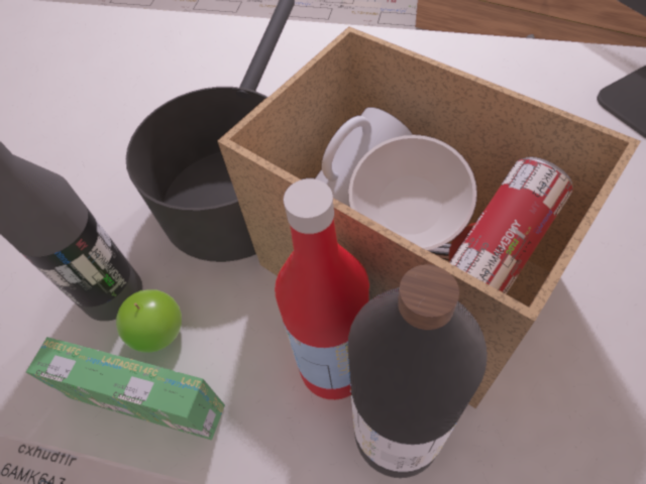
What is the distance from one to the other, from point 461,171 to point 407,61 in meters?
0.127

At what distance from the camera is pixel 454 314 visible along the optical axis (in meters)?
0.281

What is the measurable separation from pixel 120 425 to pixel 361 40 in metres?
0.480

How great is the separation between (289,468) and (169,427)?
13.4 centimetres

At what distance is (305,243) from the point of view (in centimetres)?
32.8

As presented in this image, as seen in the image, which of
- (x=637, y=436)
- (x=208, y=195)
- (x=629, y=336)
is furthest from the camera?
(x=208, y=195)

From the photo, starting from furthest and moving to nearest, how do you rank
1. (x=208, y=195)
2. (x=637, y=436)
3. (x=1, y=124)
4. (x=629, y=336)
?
(x=1, y=124) > (x=208, y=195) > (x=629, y=336) > (x=637, y=436)

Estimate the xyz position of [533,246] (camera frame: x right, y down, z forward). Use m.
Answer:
(0.176, 0.004, 0.426)

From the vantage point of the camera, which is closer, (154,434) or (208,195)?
(154,434)

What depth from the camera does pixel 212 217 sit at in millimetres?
562

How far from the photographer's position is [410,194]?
0.511m

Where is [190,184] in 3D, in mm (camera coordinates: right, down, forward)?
(-187, -82, 717)

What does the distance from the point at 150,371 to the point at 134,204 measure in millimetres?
306

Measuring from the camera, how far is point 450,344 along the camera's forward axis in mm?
279

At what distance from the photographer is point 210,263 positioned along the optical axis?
64.6cm

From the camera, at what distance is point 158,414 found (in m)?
0.480

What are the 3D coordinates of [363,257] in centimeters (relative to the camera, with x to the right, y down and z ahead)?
(3.5, 1.3, 43.8)

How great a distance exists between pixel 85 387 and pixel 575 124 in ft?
1.651

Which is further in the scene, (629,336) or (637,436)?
(629,336)

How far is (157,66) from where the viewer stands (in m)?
0.874

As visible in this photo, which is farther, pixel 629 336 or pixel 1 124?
pixel 1 124

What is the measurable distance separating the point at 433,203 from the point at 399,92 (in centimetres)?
13.3

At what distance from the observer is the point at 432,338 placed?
272 mm
